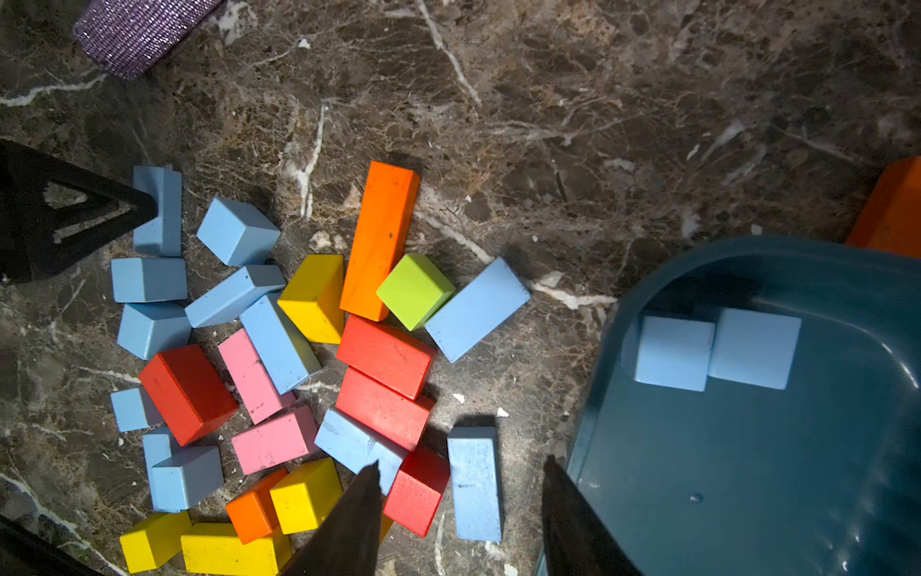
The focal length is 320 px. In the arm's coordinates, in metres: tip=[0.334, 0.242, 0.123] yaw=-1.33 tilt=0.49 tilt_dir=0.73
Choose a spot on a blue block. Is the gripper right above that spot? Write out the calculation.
Blue block: pixel (490, 298)
Spot straight below the gripper: (501, 377)
Offset right in the image ≈ -0.005 m
Offset up in the image ≈ 0.047 m
Image right, in the arm's axes = (cos(yaw), sin(yaw)) = (cos(-1.33), sin(-1.33)) = (0.238, -0.971)
Image up, in the arm's axes = (-sin(yaw), cos(yaw)) = (0.971, 0.238)
Move = offset right × image right + offset up × image up = -0.005 × (0.238, -0.971) + 0.047 × (0.971, 0.238) = (0.044, 0.016) m
Target = tip + move = (0.334, 0.242) + (0.044, 0.016) = (0.378, 0.258) m
Distance to move = √(0.044² + 0.016²) = 0.047 m
Lined up (within 0.02 m)? 0.047 ≥ 0.02, so no
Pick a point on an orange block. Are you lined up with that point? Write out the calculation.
Orange block: pixel (391, 186)
Spot straight below the gripper: (501, 377)
Offset right in the image ≈ -0.065 m
Offset up in the image ≈ 0.110 m
Image right, in the arm's axes = (cos(yaw), sin(yaw)) = (cos(-1.33), sin(-1.33)) = (0.238, -0.971)
Image up, in the arm's axes = (-sin(yaw), cos(yaw)) = (0.971, 0.238)
Move = offset right × image right + offset up × image up = -0.065 × (0.238, -0.971) + 0.110 × (0.971, 0.238) = (0.091, 0.089) m
Target = tip + move = (0.334, 0.242) + (0.091, 0.089) = (0.425, 0.331) m
Distance to move = √(0.091² + 0.089²) = 0.127 m
Lined up (within 0.02 m)? 0.127 ≥ 0.02, so no
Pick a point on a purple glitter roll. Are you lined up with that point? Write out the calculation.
Purple glitter roll: pixel (126, 32)
Spot straight below the gripper: (501, 377)
Offset right in the image ≈ -0.249 m
Offset up in the image ≈ 0.212 m
Image right, in the arm's axes = (cos(yaw), sin(yaw)) = (cos(-1.33), sin(-1.33)) = (0.238, -0.971)
Image up, in the arm's axes = (-sin(yaw), cos(yaw)) = (0.971, 0.238)
Move = offset right × image right + offset up × image up = -0.249 × (0.238, -0.971) + 0.212 × (0.971, 0.238) = (0.147, 0.292) m
Target = tip + move = (0.334, 0.242) + (0.147, 0.292) = (0.481, 0.534) m
Distance to move = √(0.147² + 0.292²) = 0.327 m
Lined up (within 0.02 m)? 0.327 ≥ 0.02, so no
